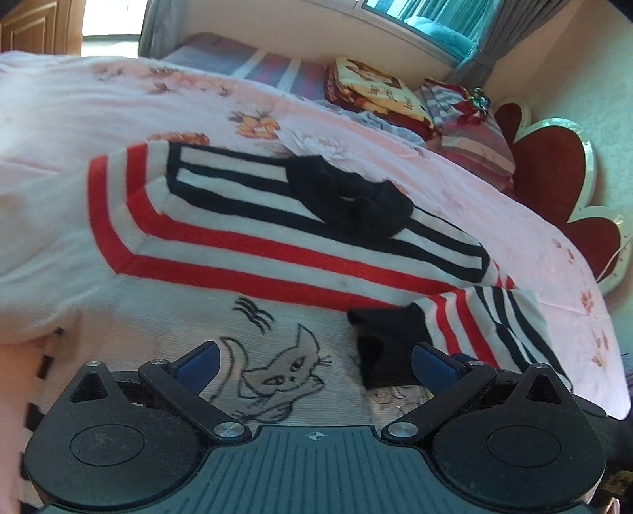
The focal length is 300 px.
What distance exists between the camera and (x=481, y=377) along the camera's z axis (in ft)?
0.267

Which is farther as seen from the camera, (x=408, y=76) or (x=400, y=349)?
(x=408, y=76)

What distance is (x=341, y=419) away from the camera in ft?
0.590

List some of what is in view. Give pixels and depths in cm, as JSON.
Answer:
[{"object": "sweater", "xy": [237, 253], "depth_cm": 21.8}, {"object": "black cuff", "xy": [390, 340], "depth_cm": 21.7}, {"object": "red headboard", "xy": [550, 174], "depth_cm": 109.8}, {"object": "cat drawing", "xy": [285, 372], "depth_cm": 18.5}]

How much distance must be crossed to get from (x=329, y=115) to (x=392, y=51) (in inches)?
58.64

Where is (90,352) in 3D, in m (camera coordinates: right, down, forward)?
(-0.137, 0.047, 0.135)

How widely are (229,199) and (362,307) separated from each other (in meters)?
0.145

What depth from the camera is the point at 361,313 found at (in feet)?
0.748

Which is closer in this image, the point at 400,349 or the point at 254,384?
the point at 254,384

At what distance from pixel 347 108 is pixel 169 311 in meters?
1.158

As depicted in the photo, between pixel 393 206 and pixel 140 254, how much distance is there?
0.264m

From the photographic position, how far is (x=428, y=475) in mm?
45

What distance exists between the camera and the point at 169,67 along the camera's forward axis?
33.1 cm

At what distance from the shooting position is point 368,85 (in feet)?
3.568

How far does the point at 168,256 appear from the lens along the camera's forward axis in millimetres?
192

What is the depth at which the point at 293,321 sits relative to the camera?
207mm

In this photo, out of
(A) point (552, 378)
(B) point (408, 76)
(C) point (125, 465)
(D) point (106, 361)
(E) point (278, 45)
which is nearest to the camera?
(C) point (125, 465)

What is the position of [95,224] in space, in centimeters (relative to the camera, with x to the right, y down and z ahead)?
(-17.0, -3.9, 17.8)
